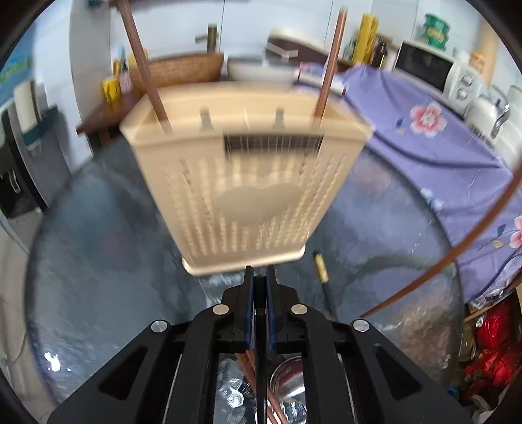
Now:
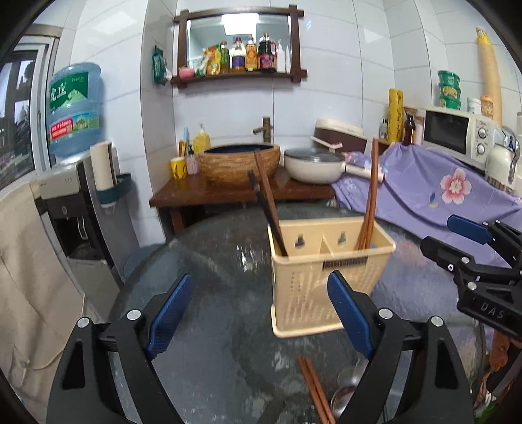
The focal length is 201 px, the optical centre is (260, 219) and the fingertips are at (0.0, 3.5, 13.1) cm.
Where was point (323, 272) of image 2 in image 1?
[229, 162]
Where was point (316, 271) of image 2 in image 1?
[214, 158]
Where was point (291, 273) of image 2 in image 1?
[163, 163]
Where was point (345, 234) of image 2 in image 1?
[284, 114]
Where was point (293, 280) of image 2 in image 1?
[171, 177]
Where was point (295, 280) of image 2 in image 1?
[177, 178]
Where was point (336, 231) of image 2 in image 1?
[268, 106]
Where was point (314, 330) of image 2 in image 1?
[244, 264]
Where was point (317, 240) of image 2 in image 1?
[234, 119]
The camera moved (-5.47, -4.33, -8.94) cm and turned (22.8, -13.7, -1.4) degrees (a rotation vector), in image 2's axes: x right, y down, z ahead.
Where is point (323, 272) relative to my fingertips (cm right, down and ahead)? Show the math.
Same point in image 1: (229, 162)
Lens distortion: too large to triangulate
Depth ≈ 19.2 cm
Right of the camera ≈ 6.4 cm
Down from the camera ≈ 5.5 cm
Offset = (right, down, depth) - fingertips = (6.4, 5.5, 19.2) - (0.0, 3.5, 13.1) = (6.4, 2.0, 6.1) cm
Would closing now pinch that exact spot? no
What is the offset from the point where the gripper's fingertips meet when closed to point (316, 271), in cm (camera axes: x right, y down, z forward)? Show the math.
Same point in image 1: (214, 158)
Lens distortion: too large to triangulate
Depth ≈ 19.0 cm
Right of the camera ≈ 5.6 cm
Down from the camera ≈ 5.2 cm
Offset = (right, down, depth) - fingertips = (5.6, 5.2, 19.0) - (0.0, 3.5, 13.1) = (5.6, 1.7, 5.9) cm
Would closing now pinch that exact spot? no
